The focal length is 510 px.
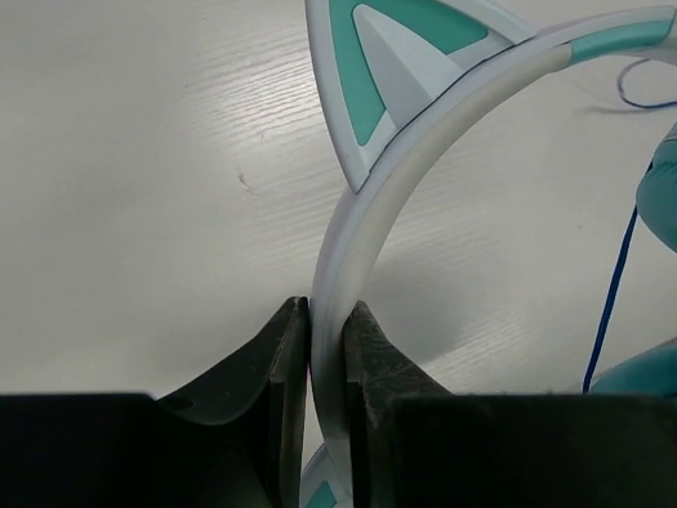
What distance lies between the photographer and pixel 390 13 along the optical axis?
0.107m

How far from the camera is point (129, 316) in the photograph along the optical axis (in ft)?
0.882

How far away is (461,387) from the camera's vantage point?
0.303 m

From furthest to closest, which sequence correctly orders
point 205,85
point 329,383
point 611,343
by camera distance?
point 611,343 > point 205,85 > point 329,383

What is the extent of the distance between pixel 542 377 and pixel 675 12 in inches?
9.85

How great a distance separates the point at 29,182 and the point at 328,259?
21.5 cm

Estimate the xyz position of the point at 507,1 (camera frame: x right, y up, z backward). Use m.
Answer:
(0.107, 0.160, -0.316)

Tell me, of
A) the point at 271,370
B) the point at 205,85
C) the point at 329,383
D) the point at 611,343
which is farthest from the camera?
the point at 611,343

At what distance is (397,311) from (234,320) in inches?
3.71

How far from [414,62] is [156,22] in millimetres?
222

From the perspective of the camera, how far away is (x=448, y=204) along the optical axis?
0.999 ft

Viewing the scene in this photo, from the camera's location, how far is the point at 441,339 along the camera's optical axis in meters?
0.301

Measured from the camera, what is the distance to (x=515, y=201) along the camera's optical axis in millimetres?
313

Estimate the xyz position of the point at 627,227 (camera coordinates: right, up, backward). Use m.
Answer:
(0.190, 0.017, -0.327)

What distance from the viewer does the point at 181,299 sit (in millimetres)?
274

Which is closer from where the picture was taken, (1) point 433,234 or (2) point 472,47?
(2) point 472,47

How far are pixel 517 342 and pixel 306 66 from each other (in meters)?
0.209

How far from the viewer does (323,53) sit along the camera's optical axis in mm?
107

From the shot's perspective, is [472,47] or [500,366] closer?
[472,47]

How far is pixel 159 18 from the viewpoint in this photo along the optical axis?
0.907 ft

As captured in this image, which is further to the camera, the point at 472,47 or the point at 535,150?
the point at 535,150

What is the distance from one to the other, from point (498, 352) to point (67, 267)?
0.818ft

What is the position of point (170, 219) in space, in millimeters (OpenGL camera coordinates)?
(-91, 19, -274)
